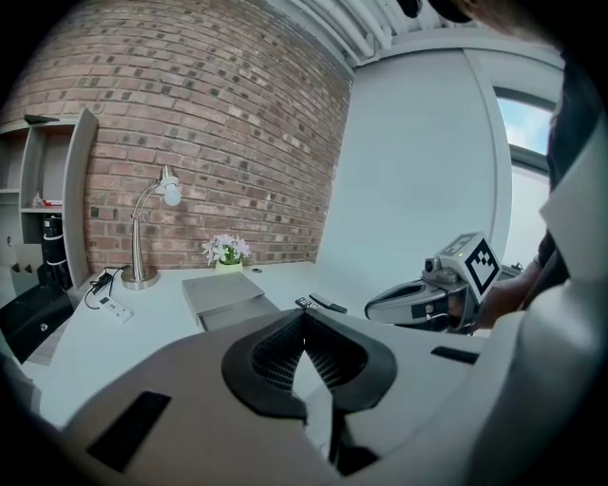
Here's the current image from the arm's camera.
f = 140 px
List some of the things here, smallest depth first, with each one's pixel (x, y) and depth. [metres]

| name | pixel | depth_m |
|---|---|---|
| gray box | [216, 302] | 0.367 |
| white flower pot | [219, 269] | 0.555 |

